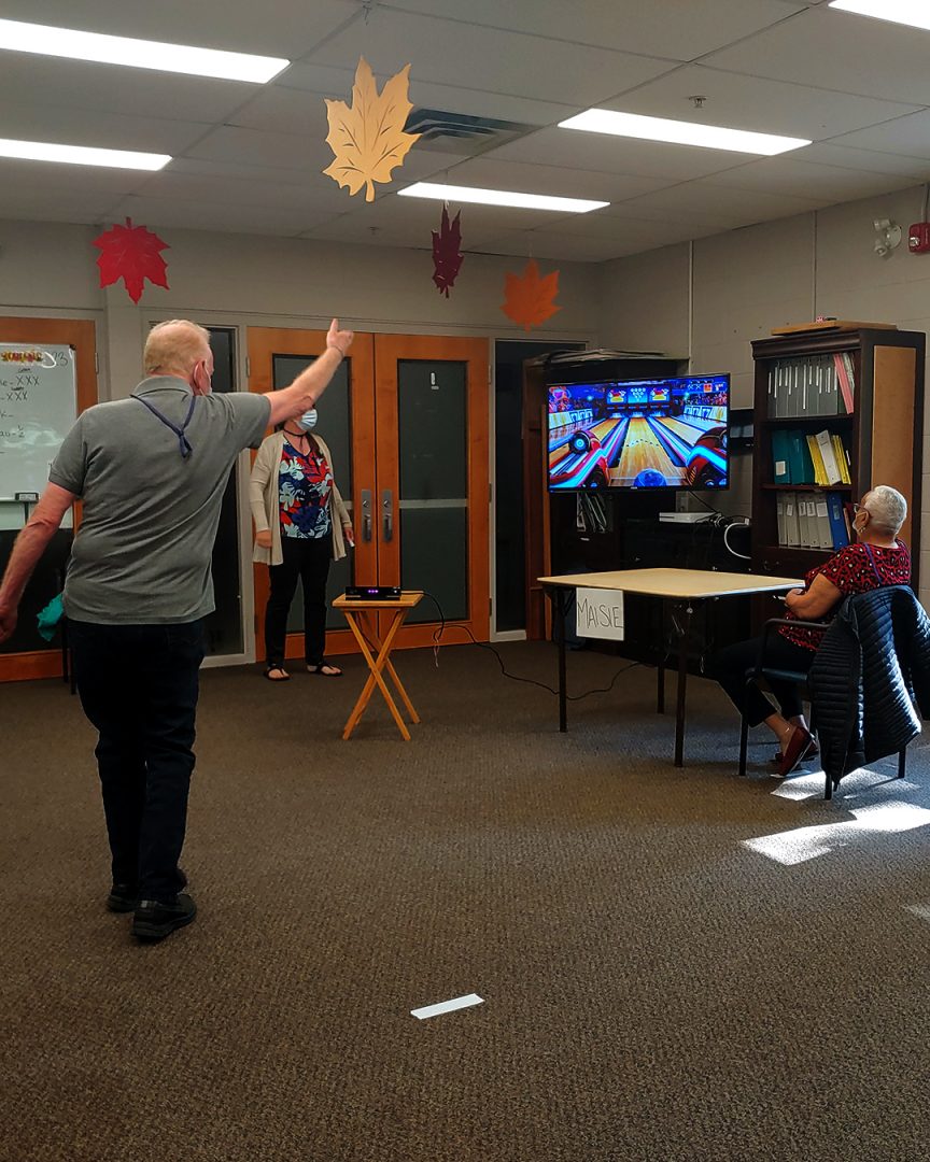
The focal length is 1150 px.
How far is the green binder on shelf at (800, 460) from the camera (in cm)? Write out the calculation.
Edges: (799, 431), (802, 484)
Actual size ≈ 27.8 cm
Size in the image = √((802 − 799)² + (484 − 431)²) = 53 px
Distance from the camera = focal length × actual size ÷ size in the image = 1150 × 27.8 ÷ 53 = 603.2 cm
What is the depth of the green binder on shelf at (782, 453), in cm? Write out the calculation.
Edges: (781, 429), (781, 484)
Actual size ≈ 29.0 cm
Size in the image = 484 − 429 = 55 px
Distance from the camera = focal length × actual size ÷ size in the image = 1150 × 29.0 ÷ 55 = 606.4 cm
